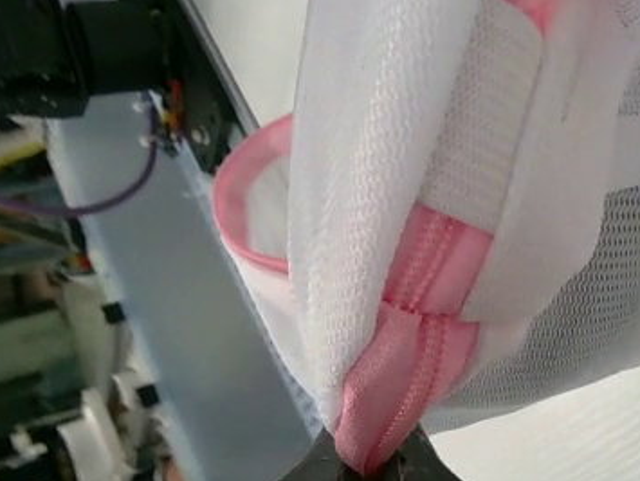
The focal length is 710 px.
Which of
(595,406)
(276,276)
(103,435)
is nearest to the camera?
(276,276)

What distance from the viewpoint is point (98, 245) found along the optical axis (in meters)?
0.97

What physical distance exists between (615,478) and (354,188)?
21.0 cm

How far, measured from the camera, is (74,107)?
1.656 feet

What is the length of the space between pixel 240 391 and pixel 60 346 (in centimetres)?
523.9

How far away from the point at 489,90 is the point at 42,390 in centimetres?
578.6

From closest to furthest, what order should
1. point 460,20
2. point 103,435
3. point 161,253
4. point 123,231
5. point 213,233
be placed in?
1. point 460,20
2. point 213,233
3. point 161,253
4. point 123,231
5. point 103,435

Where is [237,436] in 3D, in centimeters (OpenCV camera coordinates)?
(-7.7, 18.3, 65.2)

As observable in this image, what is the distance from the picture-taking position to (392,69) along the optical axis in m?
0.09

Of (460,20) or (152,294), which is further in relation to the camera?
(152,294)

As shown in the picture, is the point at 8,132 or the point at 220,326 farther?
the point at 8,132

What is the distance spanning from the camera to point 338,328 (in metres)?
0.10

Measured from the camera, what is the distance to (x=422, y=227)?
0.306 feet

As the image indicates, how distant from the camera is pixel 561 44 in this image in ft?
0.31

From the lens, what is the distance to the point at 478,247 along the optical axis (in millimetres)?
94

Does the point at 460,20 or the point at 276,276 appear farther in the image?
the point at 276,276

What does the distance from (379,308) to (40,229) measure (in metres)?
3.98

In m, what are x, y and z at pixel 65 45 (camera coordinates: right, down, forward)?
(-0.160, -0.122, 0.483)

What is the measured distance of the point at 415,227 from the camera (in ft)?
0.31

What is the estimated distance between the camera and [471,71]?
0.09 metres

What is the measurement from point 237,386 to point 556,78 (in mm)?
551

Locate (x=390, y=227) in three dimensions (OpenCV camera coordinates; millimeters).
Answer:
(9, -2, 92)

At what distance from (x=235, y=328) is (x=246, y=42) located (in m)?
0.24
